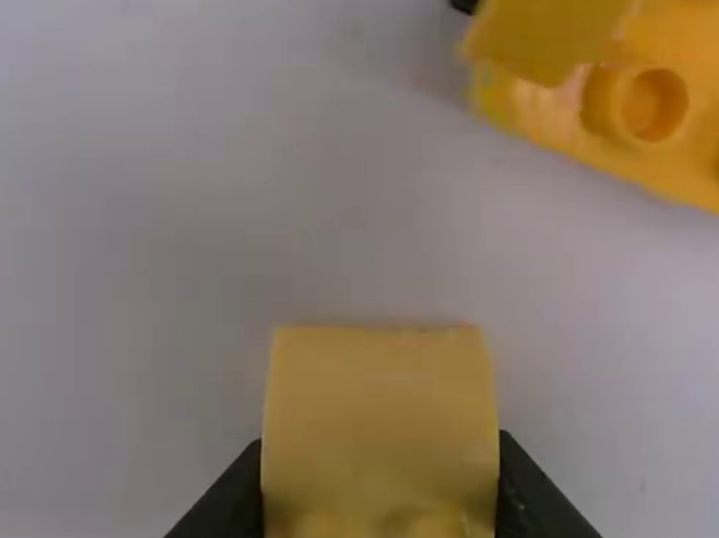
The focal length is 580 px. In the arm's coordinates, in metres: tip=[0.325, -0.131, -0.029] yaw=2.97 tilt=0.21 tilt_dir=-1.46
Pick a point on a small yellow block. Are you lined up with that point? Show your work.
Small yellow block: at (379, 416)
Spot straight below the gripper: (379, 467)
Gap right in the picture ≈ 0.001 m
Gap up in the picture ≈ 0.018 m
Picture right, in the arm's axes = (cos(yaw), sin(yaw)) = (cos(2.97), sin(2.97)) = (-0.985, 0.171)
Picture up, in the arm's axes = (-sin(yaw), cos(yaw)) = (-0.171, -0.985)
Move = gap right × picture right + gap up × picture up = 0.001 × (-0.985, 0.171) + 0.018 × (-0.171, -0.985) = (-0.004, -0.018) m
Goal = tip + move = (0.325, -0.131) + (-0.004, -0.018) = (0.321, -0.149) m
Length of the move = √((-0.004)² + (-0.018)²) = 0.018 m
Lined up (within 0.02 m)? 0.018 < 0.02, so yes
